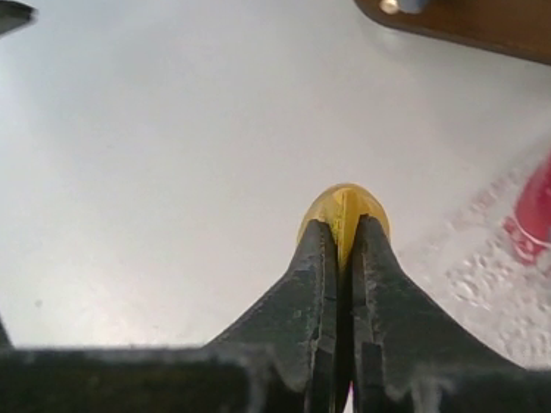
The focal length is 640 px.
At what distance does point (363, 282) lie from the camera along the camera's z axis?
10.1 cm

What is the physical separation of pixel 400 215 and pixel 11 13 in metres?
0.258

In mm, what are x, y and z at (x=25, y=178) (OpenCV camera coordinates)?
(-178, -21, 481)

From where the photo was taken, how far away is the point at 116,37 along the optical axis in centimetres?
49.4

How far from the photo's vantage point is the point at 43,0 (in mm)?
528

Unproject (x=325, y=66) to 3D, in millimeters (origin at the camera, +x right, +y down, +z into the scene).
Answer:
(35, -97, 433)

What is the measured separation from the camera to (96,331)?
42.9 centimetres

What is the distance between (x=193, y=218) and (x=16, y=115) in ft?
0.574

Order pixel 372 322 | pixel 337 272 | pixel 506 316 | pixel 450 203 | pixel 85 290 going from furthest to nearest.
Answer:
pixel 85 290
pixel 450 203
pixel 506 316
pixel 337 272
pixel 372 322

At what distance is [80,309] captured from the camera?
1.435 ft

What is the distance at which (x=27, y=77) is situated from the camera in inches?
20.04

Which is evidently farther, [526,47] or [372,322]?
[526,47]

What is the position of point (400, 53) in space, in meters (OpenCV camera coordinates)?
(0.085, -0.104, 0.419)

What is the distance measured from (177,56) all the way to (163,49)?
13 mm

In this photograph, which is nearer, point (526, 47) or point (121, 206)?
point (526, 47)

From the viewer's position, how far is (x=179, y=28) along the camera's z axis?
1.570 ft

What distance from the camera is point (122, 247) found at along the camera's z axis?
0.441m

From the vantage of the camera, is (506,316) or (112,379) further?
(506,316)

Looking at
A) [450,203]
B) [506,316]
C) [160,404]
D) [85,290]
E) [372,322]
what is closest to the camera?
[160,404]

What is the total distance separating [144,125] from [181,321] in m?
0.143

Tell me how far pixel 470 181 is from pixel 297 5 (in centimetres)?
18.4

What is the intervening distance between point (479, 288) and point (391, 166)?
0.306 ft

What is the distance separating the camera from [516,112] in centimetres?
38.3
